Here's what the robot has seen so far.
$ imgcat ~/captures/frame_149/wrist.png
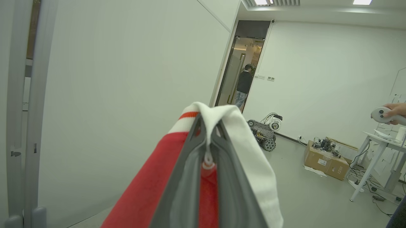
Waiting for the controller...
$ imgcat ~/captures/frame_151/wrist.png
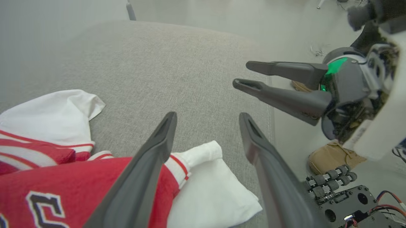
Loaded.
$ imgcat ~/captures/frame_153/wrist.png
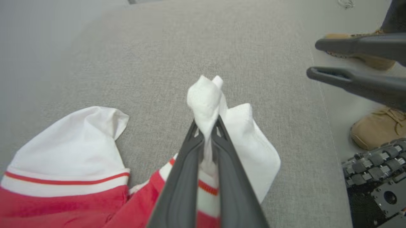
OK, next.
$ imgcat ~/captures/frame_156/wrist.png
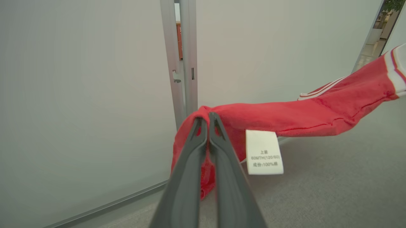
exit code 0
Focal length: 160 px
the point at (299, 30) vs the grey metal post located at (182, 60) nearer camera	the grey metal post located at (182, 60)
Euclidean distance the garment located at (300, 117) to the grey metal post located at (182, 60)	0.33 m
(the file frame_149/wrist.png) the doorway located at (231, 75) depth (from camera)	4.32 m
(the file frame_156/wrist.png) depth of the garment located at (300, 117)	0.14 m
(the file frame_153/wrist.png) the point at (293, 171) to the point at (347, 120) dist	0.54 m
